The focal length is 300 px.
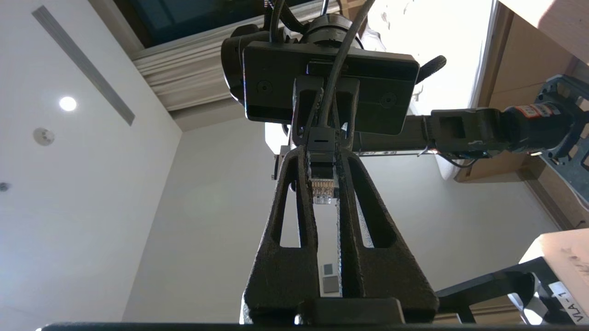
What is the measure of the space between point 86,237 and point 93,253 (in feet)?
0.379

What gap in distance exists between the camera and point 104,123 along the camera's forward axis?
7.197 feet

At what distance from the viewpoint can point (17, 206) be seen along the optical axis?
156.2 cm

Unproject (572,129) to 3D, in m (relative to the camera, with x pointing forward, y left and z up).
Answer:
(0.510, -0.481, 0.063)

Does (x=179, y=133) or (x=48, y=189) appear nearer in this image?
(x=48, y=189)

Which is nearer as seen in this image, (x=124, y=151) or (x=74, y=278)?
(x=74, y=278)

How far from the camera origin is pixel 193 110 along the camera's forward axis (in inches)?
118.54

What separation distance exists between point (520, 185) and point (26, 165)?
117.03 inches

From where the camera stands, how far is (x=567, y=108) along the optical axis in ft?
1.683

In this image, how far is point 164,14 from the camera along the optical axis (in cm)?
259.6

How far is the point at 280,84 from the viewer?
194 mm

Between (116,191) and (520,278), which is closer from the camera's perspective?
(520,278)

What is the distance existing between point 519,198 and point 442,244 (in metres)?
0.594

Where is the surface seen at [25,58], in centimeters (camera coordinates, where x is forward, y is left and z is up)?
(173.1, 157.5, 63.0)

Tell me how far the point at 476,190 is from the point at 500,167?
0.677 ft

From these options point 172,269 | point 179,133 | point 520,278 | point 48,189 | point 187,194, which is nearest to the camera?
point 520,278

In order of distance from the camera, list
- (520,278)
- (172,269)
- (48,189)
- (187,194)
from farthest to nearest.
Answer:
(187,194) → (172,269) → (48,189) → (520,278)

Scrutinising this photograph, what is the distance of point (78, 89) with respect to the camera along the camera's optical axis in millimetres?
2038

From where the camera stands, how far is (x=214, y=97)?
2.961m

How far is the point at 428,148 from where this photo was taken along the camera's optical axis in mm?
519

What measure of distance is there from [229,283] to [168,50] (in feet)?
6.732

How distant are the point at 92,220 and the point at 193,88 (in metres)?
1.499

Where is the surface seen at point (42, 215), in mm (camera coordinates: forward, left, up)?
(1678, 1437, -280)
